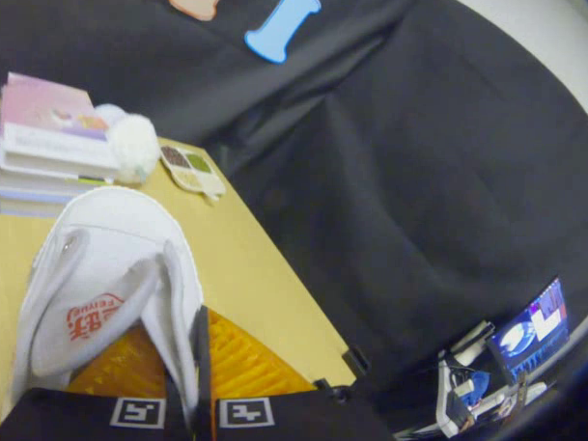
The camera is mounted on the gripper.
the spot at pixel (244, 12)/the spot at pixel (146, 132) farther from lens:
the spot at pixel (244, 12)
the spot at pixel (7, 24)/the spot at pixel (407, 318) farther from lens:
the spot at pixel (407, 318)
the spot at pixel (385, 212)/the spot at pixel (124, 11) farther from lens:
the spot at pixel (385, 212)
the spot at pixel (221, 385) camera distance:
3.3 inches
